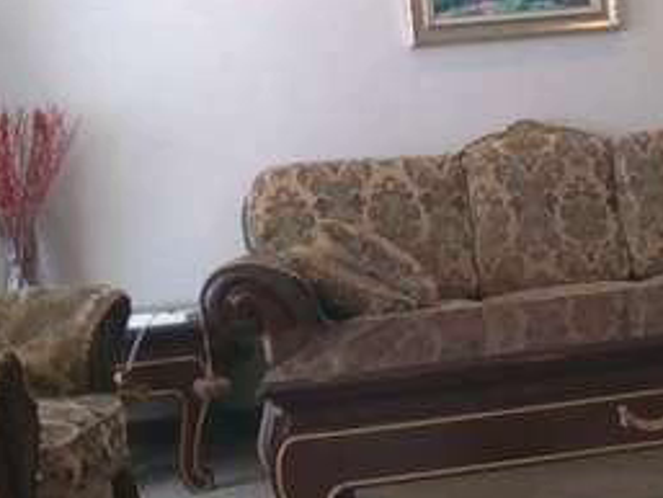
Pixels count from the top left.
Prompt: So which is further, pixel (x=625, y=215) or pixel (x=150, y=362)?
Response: pixel (x=625, y=215)

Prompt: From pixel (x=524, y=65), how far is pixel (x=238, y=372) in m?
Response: 1.59 metres

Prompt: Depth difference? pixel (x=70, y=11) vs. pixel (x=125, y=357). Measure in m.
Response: 0.82 metres

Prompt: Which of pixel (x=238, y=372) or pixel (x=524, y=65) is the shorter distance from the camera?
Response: pixel (x=238, y=372)

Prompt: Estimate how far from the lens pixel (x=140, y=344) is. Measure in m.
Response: 2.99 metres

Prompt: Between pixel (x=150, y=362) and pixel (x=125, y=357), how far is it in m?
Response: 0.07 metres

